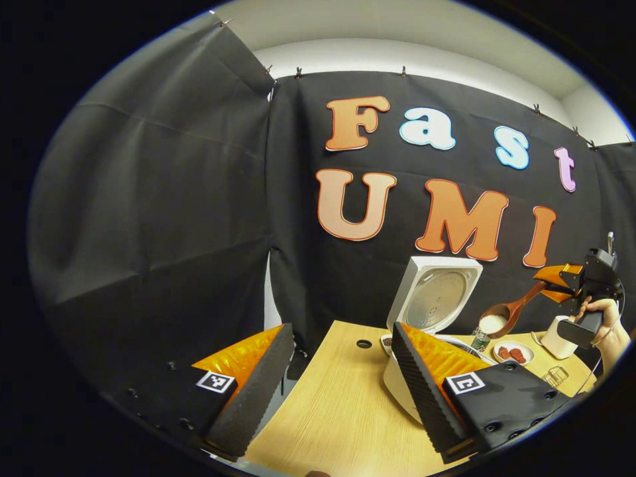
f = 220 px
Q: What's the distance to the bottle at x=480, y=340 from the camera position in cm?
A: About 46.8 centimeters from the camera.
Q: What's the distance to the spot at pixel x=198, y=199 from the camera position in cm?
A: About 55.9 centimeters from the camera.
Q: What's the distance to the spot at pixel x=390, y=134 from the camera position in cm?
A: About 74.0 centimeters from the camera.
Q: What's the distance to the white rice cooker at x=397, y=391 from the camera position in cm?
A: About 34.9 centimeters from the camera.
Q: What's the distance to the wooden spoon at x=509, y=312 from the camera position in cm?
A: About 26.0 centimeters from the camera.
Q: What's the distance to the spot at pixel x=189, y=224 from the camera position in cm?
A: About 52.9 centimeters from the camera.
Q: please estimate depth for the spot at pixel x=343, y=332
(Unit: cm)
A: I'd say 76.3 centimeters.
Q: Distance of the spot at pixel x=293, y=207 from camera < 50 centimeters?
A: No
